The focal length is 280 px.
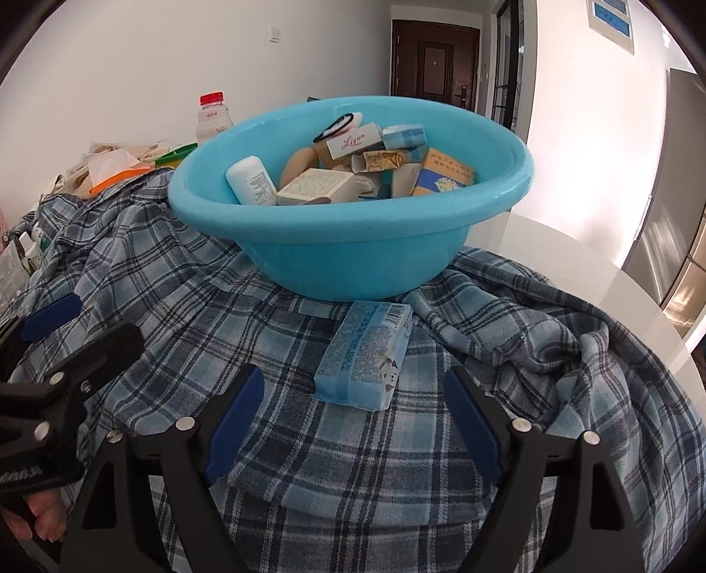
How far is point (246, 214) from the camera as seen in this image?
0.370 feet

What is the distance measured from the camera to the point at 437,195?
0.365ft

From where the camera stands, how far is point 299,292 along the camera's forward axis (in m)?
0.214

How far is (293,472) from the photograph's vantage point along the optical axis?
4.52 inches

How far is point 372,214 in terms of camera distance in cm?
10.5

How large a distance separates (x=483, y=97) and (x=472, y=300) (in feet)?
11.565

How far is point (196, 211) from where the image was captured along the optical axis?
0.124 m

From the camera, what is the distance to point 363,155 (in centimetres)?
25.5

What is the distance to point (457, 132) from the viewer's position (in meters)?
0.249

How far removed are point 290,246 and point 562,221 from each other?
66.40 inches

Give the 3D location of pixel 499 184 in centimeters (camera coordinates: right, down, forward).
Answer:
(7.5, -5.3, 12.0)

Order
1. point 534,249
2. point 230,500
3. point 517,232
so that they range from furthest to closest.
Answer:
point 517,232, point 534,249, point 230,500

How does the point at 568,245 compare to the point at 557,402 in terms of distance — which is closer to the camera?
the point at 557,402

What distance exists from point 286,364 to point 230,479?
0.086m

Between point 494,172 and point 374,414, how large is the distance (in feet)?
0.682

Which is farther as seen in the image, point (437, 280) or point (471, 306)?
point (437, 280)

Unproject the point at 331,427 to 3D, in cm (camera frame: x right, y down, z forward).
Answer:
(-1.2, 8.1, 14.3)

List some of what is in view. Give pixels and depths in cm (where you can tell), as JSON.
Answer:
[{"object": "light-blue tissue pack", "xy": [366, 353], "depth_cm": 14.9}, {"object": "blue plaid shirt", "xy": [219, 326], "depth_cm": 20.1}, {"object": "white round table", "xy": [576, 255], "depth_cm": 31.3}, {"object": "blue basin", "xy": [353, 246]}]
